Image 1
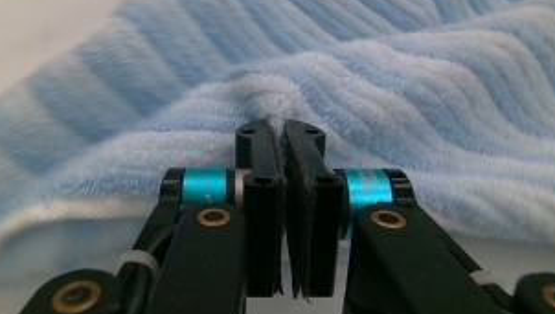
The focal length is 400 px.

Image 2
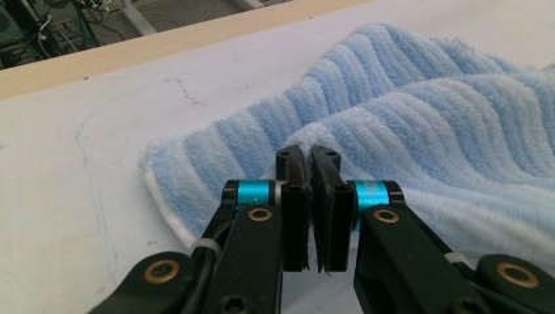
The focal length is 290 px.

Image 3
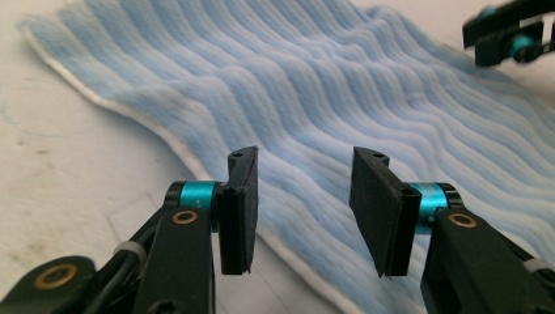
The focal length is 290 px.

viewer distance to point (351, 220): 13 centimetres
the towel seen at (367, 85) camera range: 21 centimetres
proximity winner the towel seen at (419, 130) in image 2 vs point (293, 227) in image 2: Point (293, 227) in image 2
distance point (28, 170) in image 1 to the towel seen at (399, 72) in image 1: 14 centimetres
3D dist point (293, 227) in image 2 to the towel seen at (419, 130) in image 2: 9 centimetres
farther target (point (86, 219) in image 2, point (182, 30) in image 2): Point (182, 30) in image 2
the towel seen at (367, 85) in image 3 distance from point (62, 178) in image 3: 19 centimetres
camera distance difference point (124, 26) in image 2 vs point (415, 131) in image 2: 122 centimetres
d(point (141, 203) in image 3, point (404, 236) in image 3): 12 centimetres
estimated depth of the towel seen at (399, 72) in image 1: 15 centimetres
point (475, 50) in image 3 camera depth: 22 centimetres
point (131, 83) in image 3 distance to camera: 18 centimetres
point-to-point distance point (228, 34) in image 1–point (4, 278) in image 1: 12 centimetres
